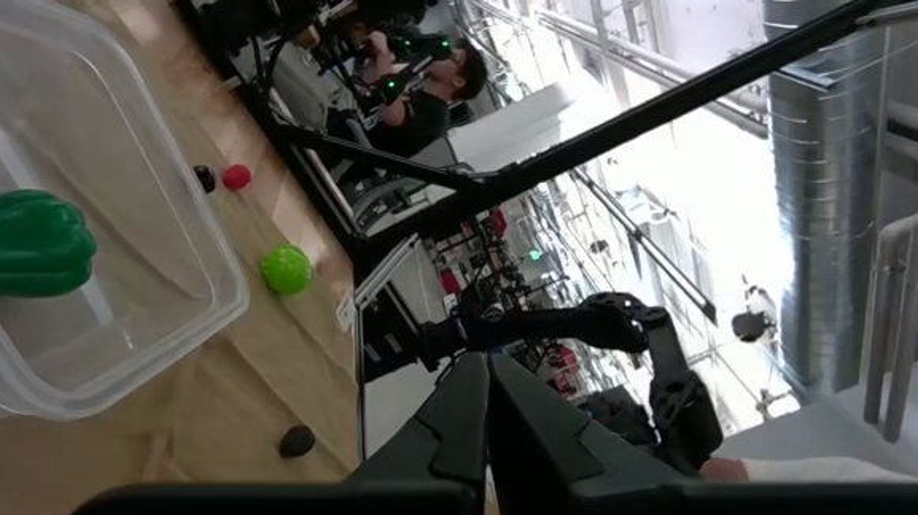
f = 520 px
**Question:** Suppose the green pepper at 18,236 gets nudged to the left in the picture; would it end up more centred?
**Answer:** no

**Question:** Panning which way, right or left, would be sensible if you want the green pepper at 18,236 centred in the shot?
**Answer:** left

